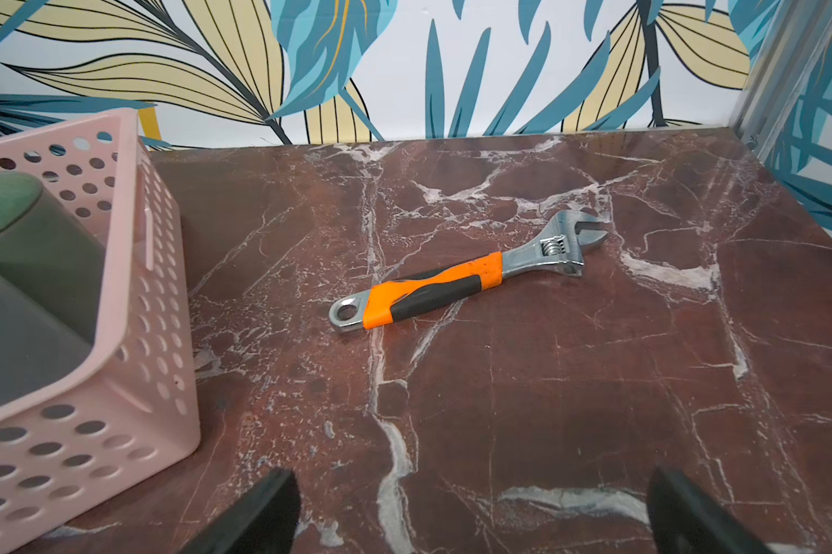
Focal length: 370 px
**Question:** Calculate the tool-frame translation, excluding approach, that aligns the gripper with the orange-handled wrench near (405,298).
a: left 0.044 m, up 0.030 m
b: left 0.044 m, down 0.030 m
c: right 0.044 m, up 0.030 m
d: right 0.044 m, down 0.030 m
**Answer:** b

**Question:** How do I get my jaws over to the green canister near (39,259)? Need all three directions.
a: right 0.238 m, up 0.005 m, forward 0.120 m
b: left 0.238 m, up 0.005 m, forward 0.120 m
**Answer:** b

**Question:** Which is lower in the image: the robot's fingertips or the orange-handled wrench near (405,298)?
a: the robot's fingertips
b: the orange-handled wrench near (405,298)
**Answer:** a

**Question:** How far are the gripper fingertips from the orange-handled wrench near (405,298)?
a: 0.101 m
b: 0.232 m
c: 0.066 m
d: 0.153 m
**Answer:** d

